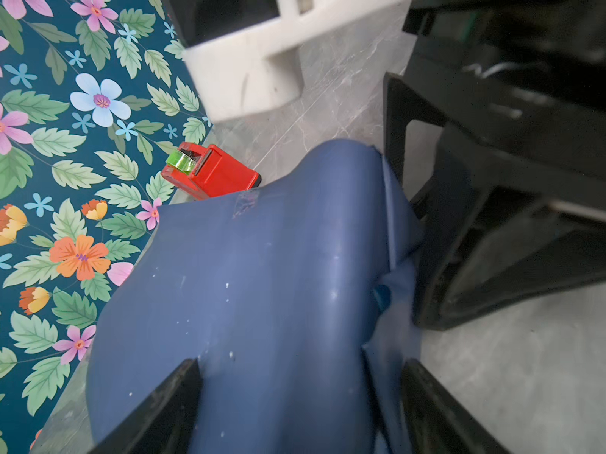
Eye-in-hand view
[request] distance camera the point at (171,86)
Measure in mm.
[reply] 573
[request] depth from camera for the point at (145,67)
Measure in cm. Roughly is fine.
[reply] 54
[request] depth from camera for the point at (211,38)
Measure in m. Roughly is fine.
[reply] 0.07
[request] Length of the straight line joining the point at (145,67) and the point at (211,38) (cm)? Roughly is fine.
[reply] 62
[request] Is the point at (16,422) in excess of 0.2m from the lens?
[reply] Yes.
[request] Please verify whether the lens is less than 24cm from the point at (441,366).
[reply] Yes.
